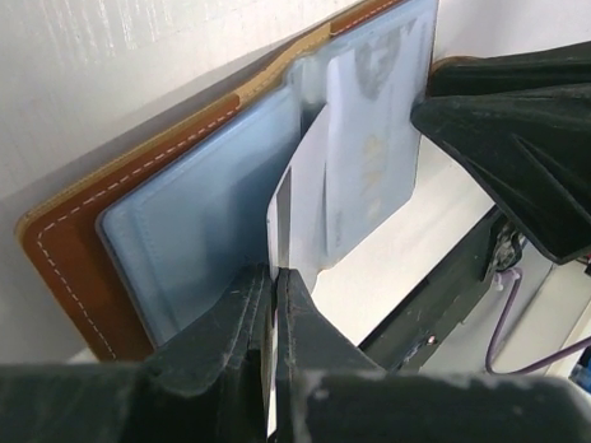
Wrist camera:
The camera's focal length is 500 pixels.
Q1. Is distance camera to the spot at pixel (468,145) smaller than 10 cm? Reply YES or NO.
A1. NO

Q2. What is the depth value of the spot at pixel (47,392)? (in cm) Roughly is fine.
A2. 3 cm

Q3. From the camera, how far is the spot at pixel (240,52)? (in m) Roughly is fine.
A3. 0.12 m

